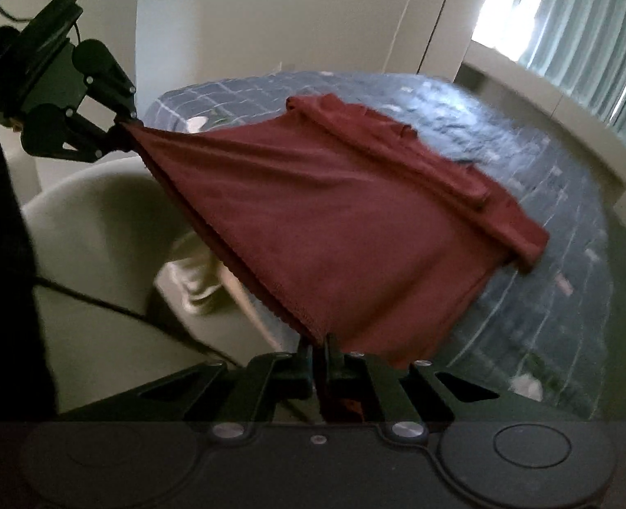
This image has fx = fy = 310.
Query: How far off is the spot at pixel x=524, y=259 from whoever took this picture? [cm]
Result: That's 36.1 cm.
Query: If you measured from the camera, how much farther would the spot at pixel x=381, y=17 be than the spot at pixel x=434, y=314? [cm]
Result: Just about 134.7 cm.
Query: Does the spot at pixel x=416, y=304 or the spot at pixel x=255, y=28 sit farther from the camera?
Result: The spot at pixel x=255, y=28 is deeper.
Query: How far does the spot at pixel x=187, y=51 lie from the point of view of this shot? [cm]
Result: Its depth is about 109.4 cm.
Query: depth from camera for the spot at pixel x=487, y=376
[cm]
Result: It's 24.4 cm away.
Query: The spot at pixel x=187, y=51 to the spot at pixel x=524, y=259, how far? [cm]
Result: 147.8 cm or so.
